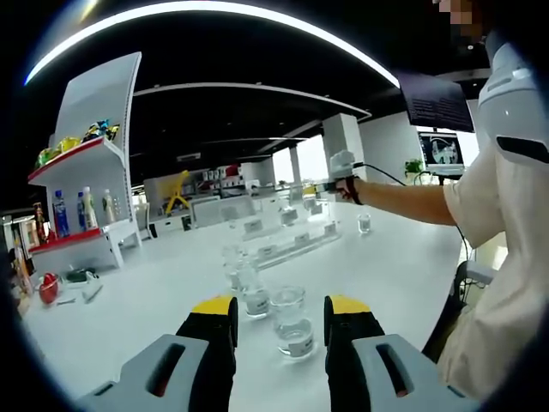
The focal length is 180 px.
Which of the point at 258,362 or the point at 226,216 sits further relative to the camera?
the point at 226,216

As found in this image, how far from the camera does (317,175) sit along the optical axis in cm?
534.6

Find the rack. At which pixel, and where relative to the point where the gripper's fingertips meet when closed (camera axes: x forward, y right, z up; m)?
[287, 240], offset (0.360, 0.023, -0.034)

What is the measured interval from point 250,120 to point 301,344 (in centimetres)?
473.7

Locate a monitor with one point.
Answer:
(443, 150)

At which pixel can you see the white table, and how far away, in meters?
(403, 266), 0.305 meters

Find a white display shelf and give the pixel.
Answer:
(79, 253)

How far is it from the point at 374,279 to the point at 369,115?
215.53 inches

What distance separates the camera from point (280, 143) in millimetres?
5517

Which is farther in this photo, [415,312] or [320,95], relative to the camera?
[320,95]

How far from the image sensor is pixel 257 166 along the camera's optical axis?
5784 mm

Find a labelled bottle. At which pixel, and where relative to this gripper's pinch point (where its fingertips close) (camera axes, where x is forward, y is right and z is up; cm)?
(292,324), offset (3.7, 1.5, -6.9)

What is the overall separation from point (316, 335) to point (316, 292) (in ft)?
0.36

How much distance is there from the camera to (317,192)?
1.817 ft

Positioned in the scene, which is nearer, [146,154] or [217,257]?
[217,257]

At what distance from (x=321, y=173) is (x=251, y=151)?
8.068 ft

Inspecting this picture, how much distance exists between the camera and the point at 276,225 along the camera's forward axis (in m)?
0.52

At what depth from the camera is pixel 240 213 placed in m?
1.32

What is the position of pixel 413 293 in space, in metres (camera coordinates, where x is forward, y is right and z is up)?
(0.215, 0.219, -0.139)

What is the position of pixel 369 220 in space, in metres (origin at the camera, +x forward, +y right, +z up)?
(0.551, 0.295, -0.035)

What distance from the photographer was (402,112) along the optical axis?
11.850 ft

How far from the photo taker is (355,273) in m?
0.34
